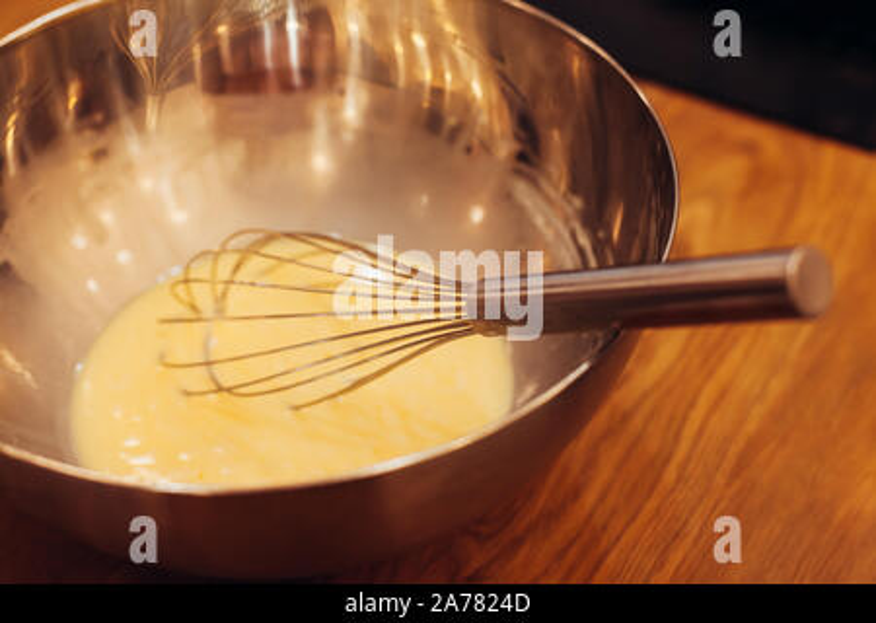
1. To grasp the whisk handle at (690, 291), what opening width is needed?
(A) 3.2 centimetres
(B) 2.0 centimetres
(B) 2.0 centimetres
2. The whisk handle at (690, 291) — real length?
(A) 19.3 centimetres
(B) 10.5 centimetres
(B) 10.5 centimetres
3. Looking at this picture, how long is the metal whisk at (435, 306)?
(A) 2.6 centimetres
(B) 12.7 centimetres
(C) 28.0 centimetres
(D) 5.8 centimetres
(C) 28.0 centimetres
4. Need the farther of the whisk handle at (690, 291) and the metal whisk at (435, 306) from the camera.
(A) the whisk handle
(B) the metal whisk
(B) the metal whisk
